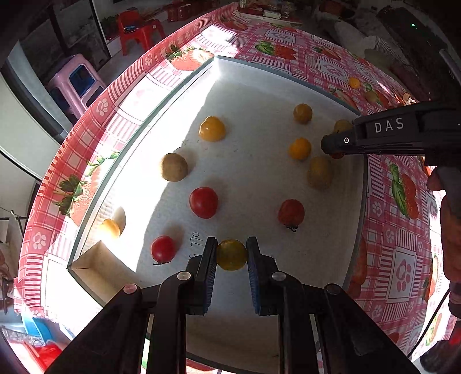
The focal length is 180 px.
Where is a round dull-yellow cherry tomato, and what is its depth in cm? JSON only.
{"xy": [232, 255], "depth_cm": 10.4}
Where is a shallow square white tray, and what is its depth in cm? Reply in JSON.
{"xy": [259, 86], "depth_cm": 20.0}
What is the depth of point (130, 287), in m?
0.062
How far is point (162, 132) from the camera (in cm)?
16.6
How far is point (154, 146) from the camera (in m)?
0.162
